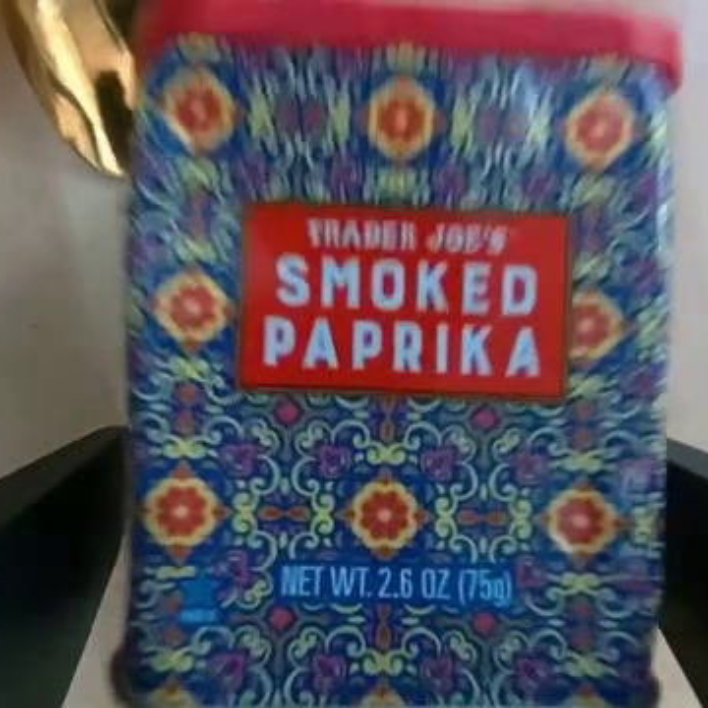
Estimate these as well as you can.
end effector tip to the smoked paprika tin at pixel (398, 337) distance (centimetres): 4.5
